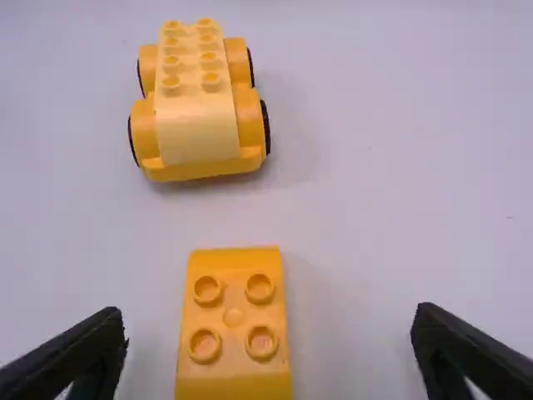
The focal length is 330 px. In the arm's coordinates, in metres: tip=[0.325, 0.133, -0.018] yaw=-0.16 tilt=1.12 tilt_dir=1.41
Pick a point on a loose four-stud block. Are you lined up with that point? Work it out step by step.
Loose four-stud block: at (234, 334)
Where the gripper would land if it went straight down: (269, 323)
Offset right in the picture ≈ -0.011 m
Offset up in the picture ≈ -0.004 m
Picture right, in the arm's axes = (cos(yaw), sin(yaw)) = (cos(-0.16), sin(-0.16)) = (0.987, -0.159)
Picture up, in the arm's axes = (-sin(yaw), cos(yaw)) = (0.159, 0.987)
Move = offset right × picture right + offset up × picture up = -0.011 × (0.987, -0.159) + (-0.004) × (0.159, 0.987) = (-0.011, -0.002) m
Target = tip + move = (0.325, 0.133) + (-0.011, -0.002) = (0.314, 0.131) m
Distance to move = √((-0.011)² + (-0.002)²) = 0.011 m
Lined up (within 0.02 m)? 0.011 < 0.02, so yes
